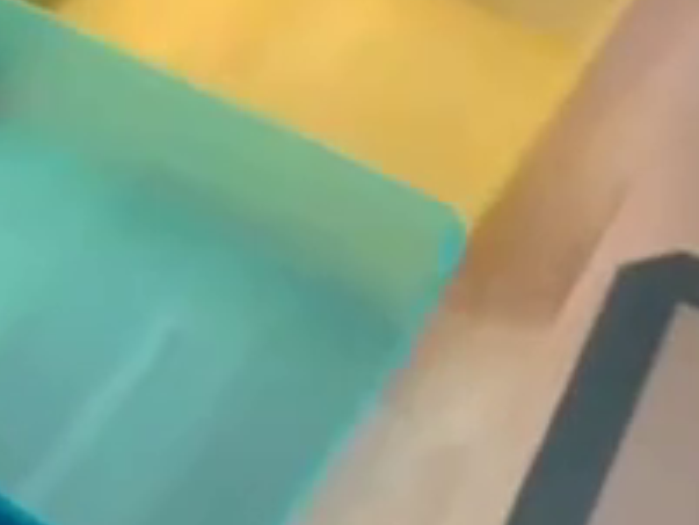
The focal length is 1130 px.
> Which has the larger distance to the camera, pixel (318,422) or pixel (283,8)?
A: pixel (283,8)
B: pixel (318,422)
A
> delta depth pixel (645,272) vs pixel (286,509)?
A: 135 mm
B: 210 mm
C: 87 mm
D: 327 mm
C
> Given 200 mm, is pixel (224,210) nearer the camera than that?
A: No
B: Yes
A
